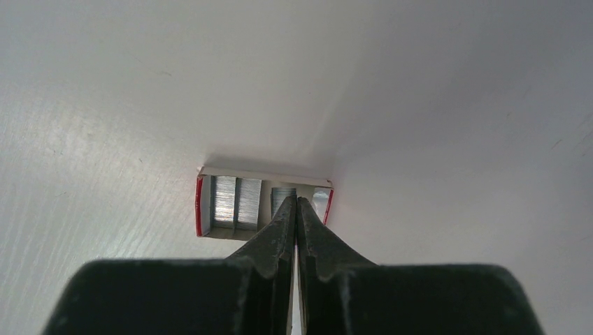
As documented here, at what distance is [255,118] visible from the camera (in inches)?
5.75

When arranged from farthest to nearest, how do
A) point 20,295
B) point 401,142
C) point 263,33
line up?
point 20,295, point 401,142, point 263,33

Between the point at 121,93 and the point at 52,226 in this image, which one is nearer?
the point at 121,93

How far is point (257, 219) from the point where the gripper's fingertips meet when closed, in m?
0.03

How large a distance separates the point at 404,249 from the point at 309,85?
11.6cm

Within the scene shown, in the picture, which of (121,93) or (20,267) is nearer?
(121,93)

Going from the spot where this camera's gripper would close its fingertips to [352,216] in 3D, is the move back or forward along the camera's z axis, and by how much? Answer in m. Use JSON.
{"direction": "forward", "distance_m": 0.023}

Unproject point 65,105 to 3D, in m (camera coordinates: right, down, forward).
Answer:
(-0.109, -0.029, 0.138)

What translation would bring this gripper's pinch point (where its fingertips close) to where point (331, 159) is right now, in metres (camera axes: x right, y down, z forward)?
(0.019, -0.021, 0.008)

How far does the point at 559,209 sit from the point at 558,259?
40mm

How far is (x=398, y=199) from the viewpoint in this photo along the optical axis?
169mm

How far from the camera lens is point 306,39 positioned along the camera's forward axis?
0.13 metres

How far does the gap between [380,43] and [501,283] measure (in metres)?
0.12

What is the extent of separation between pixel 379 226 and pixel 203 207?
0.10 metres

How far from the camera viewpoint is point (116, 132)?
14.5cm

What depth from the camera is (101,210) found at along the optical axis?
0.16m

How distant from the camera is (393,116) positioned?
14.9 cm

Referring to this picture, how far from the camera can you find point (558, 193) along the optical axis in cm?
17.4

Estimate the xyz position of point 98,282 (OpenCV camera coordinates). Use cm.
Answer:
(-2.2, 1.2, 3.2)

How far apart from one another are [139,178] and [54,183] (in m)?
0.04

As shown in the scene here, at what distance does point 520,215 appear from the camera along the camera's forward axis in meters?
0.18

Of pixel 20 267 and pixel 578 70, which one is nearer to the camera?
pixel 578 70

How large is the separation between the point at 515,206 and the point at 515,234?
0.02 meters

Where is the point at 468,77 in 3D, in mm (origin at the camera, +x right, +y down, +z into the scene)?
(81, -44, 143)

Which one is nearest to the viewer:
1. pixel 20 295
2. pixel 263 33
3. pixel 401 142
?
pixel 263 33

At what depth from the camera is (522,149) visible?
0.527 ft

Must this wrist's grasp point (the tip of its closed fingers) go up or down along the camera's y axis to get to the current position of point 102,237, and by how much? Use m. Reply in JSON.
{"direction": "down", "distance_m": 0.023}
